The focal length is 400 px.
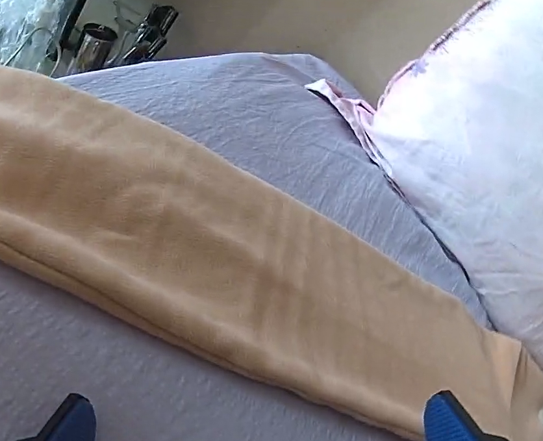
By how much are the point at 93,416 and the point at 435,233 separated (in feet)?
1.144

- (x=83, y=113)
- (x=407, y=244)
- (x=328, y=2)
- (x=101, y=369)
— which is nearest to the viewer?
(x=101, y=369)

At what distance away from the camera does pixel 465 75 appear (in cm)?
34.1

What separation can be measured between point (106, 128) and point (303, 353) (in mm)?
138

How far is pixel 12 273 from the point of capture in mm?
115

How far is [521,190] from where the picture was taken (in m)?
0.314

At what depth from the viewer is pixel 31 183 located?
0.134 m

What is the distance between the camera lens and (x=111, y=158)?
165 millimetres

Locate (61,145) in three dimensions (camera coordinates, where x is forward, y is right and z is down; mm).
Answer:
(152, -88, -35)

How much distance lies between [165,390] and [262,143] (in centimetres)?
17.7

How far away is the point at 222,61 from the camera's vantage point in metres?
0.306

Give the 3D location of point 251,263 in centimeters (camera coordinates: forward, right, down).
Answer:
(18.5, -0.9, 2.0)

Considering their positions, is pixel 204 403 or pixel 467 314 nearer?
pixel 204 403

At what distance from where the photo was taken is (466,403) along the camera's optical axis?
244mm

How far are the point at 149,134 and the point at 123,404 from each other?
0.415ft

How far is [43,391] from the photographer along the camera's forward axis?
100 millimetres

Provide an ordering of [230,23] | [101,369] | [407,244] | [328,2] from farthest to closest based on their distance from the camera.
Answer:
1. [230,23]
2. [328,2]
3. [407,244]
4. [101,369]

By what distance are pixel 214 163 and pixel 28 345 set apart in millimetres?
131

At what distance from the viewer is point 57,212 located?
0.136 m

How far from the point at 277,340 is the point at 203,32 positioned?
1.948 feet

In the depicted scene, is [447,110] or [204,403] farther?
[447,110]

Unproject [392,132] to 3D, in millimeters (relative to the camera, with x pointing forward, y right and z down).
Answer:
(375, 117, -89)

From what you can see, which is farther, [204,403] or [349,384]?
[349,384]
